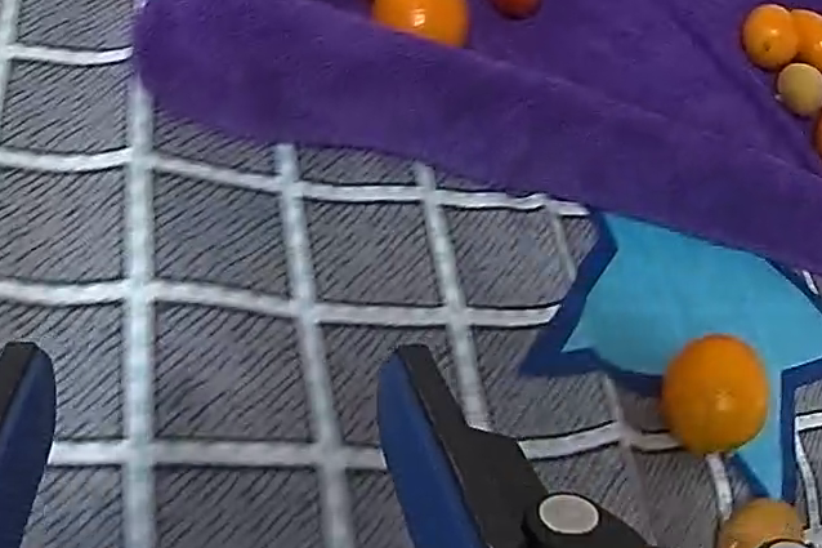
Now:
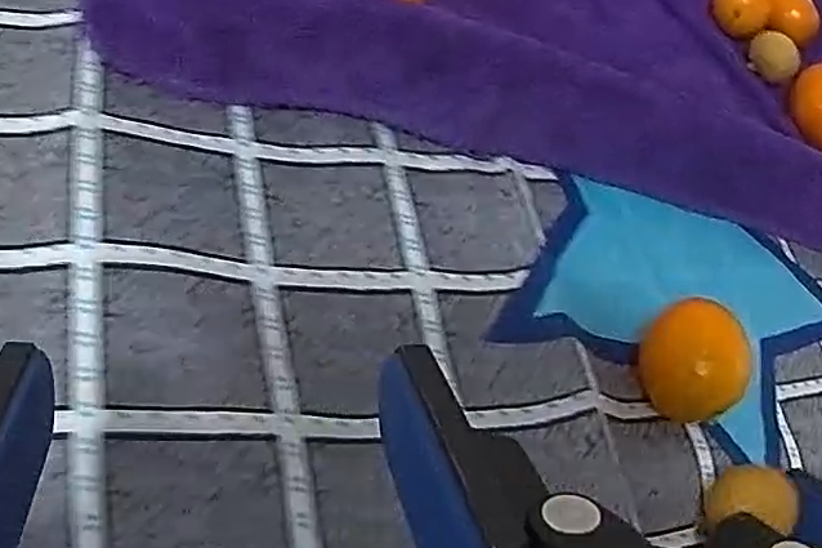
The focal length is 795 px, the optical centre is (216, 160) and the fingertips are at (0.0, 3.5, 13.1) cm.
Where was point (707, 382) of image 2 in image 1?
[728, 414]
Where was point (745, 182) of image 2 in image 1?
[771, 217]
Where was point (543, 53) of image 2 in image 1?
[574, 95]
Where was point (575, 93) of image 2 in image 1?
[606, 133]
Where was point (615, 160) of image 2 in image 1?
[645, 198]
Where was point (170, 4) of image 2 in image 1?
[215, 47]
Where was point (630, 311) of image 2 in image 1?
[656, 345]
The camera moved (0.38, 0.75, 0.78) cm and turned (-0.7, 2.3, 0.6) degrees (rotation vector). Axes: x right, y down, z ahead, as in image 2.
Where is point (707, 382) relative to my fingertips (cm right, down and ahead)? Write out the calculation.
Same point in image 1: (728, 414)
Lens distortion: too large to triangulate
Depth by eye ≈ 17.1 cm
Right of the camera ≈ 12.7 cm
Down from the camera ≈ 5.7 cm
Offset = (right, down, depth) - fingertips = (12.7, 5.7, 17.1) - (0.0, 3.5, 13.1) = (12.7, 2.2, 4.0) cm
Between the fingers? no
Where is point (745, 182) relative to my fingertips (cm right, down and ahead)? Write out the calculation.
Same point in image 1: (771, 217)
Lens distortion: too large to triangulate
Depth by eye ≈ 22.8 cm
Right of the camera ≈ 18.1 cm
Down from the camera ≈ 0.7 cm
Offset = (right, down, depth) - fingertips = (18.1, 0.7, 22.8) - (0.0, 3.5, 13.1) = (18.1, -2.8, 9.7) cm
Between the fingers? no
